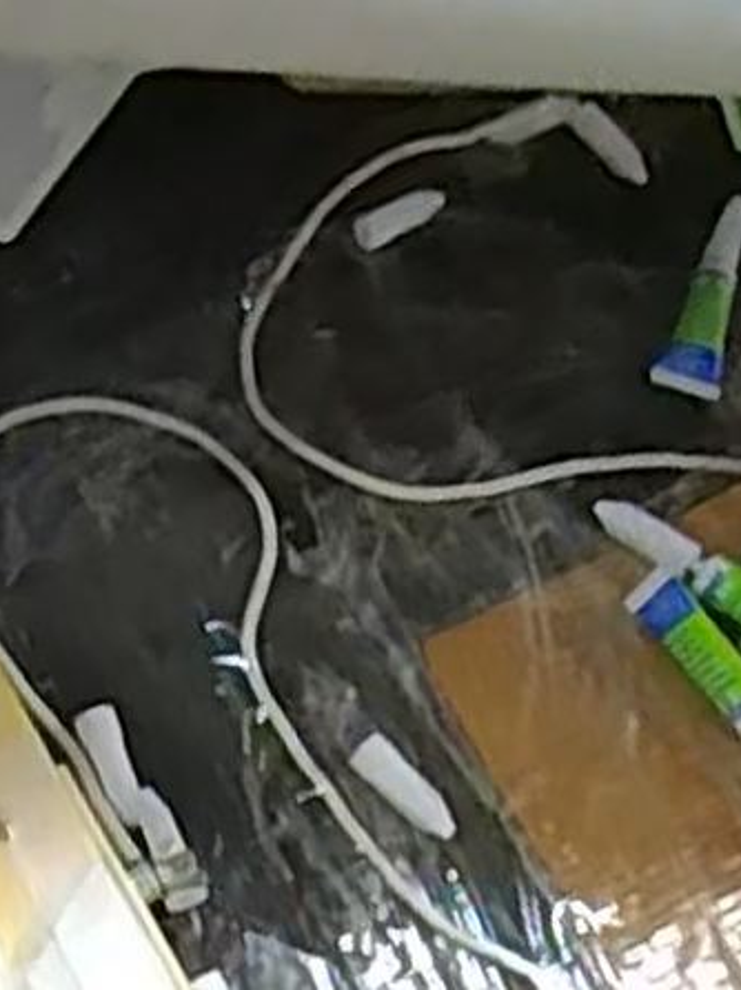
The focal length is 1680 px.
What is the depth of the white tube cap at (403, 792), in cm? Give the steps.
Opposite edges: (359, 743), (453, 836)
True size: about 3.5 cm
Size in the image = sqrt((453 - 359)^2 + (836 - 743)^2) = 132 px
Depth = focal length * true size / size in the image = 1680 * 3.5 / 132 = 44.5 cm
